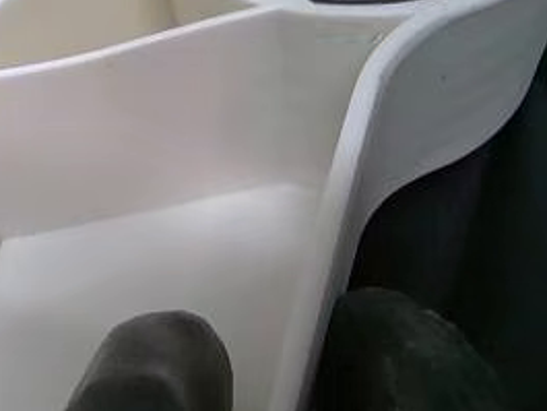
With the spot at pixel (420, 397) set to zero depth, the spot at pixel (176, 277) sits at 0.06 metres.
Seen from the camera, the spot at pixel (479, 96) lies at a depth of 0.12 metres.
Measured from the camera, the farther of the spot at pixel (405, 21) and the spot at pixel (168, 217) is the spot at pixel (168, 217).
The camera sees the spot at pixel (52, 147) at a depth of 0.13 metres.
Along the camera's viewing axis, the spot at pixel (77, 217) is 0.14 metres out.
The spot at pixel (420, 397) lies at a distance from the spot at pixel (168, 217) of about 0.08 metres.
